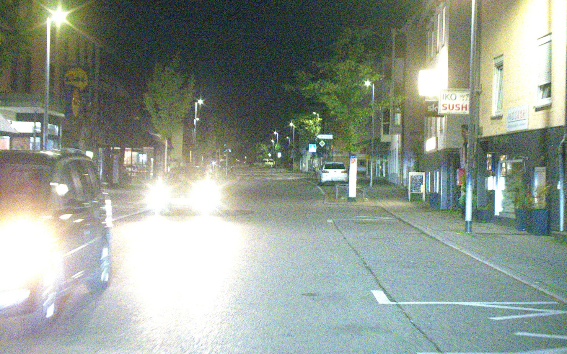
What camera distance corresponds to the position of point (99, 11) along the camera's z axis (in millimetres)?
64011

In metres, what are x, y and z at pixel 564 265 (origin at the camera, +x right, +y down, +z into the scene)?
(4.29, 1.38, 15.34)

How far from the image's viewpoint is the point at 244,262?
51.7ft

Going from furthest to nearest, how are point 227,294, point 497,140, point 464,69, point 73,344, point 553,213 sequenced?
point 464,69
point 497,140
point 553,213
point 227,294
point 73,344

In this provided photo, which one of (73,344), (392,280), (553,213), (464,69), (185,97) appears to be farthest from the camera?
(185,97)

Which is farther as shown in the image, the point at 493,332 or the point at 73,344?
the point at 493,332

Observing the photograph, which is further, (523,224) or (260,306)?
(523,224)

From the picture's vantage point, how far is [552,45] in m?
22.0

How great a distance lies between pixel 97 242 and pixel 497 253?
8537 mm

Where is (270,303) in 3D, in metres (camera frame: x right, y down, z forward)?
(-0.13, 1.44, 11.25)

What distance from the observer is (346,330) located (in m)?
9.43

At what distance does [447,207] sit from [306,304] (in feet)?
76.8

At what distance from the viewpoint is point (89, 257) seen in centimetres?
1041

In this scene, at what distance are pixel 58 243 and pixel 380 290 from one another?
14.8 feet

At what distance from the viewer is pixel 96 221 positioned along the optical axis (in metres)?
10.7

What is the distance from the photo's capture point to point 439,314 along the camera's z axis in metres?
10.6

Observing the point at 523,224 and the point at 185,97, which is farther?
the point at 185,97

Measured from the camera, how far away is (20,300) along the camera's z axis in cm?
898

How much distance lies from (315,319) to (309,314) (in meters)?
0.34

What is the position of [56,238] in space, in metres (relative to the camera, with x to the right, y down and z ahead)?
(-2.12, 0.61, 9.53)

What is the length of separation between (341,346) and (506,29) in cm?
1862

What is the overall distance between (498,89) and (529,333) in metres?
17.9

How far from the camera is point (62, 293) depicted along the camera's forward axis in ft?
30.9
